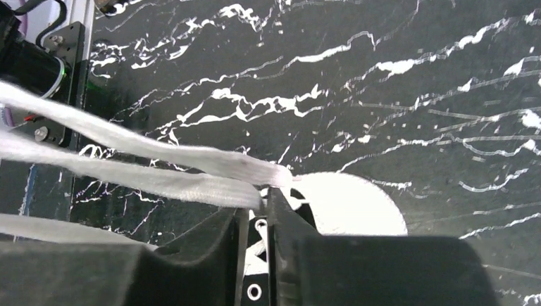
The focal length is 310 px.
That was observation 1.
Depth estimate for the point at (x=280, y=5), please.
~12.6 in

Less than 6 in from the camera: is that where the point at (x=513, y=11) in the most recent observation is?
No

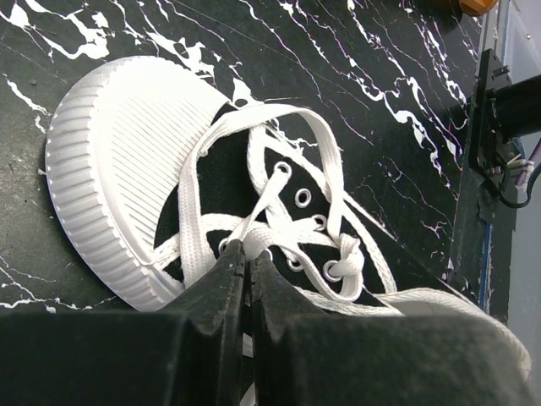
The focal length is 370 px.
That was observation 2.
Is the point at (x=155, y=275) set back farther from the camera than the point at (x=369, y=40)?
No

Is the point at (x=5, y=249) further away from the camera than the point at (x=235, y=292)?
Yes

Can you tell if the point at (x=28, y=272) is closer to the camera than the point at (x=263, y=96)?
Yes

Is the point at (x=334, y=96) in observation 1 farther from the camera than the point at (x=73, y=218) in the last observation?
Yes

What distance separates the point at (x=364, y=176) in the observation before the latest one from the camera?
~9.0 in

